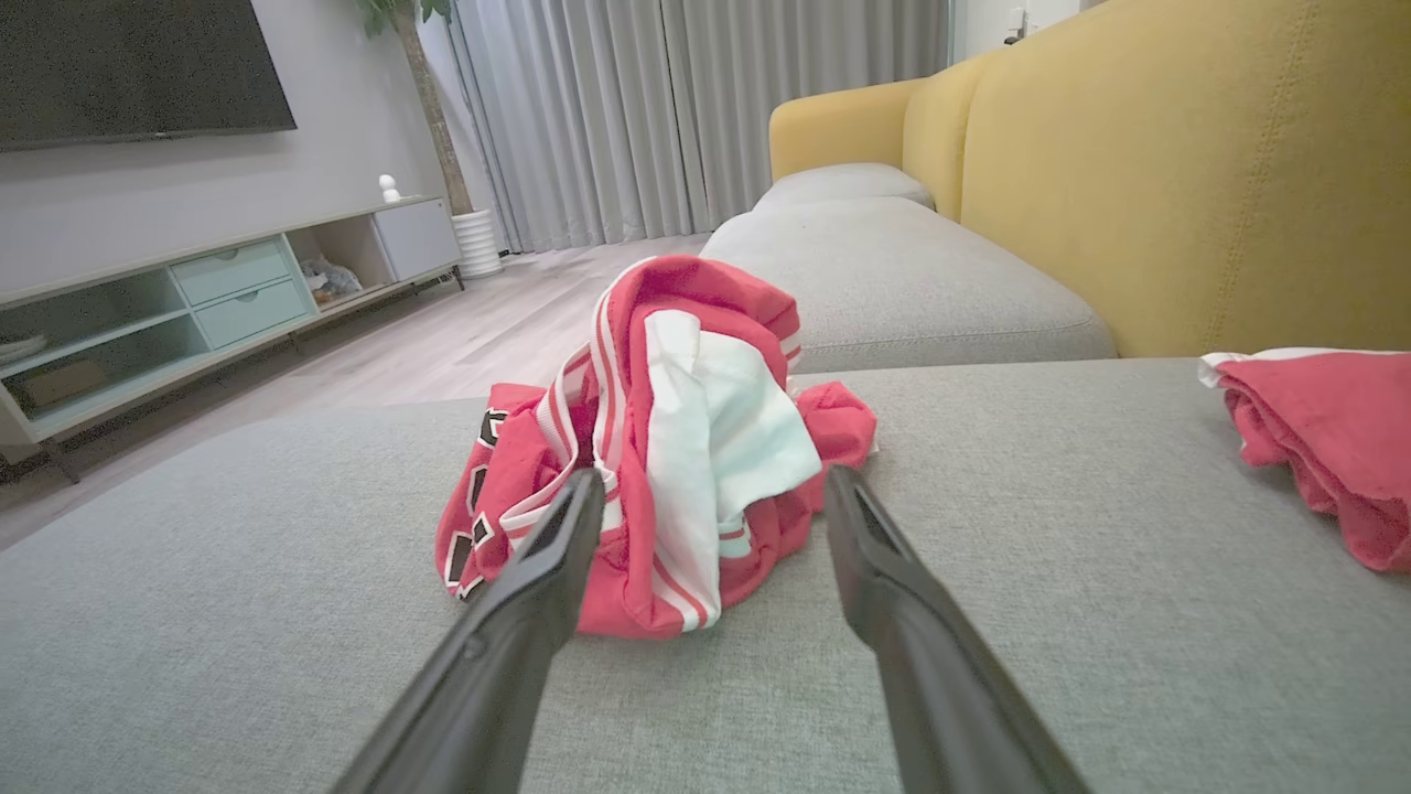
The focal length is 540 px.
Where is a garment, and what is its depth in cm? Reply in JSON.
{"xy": [664, 409], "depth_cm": 19.9}
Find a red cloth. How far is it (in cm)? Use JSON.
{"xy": [560, 428], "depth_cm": 24.1}
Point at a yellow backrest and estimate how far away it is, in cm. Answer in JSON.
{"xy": [1183, 147], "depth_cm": 49.3}
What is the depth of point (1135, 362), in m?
0.402
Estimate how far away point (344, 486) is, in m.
0.364
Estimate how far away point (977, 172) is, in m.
1.256
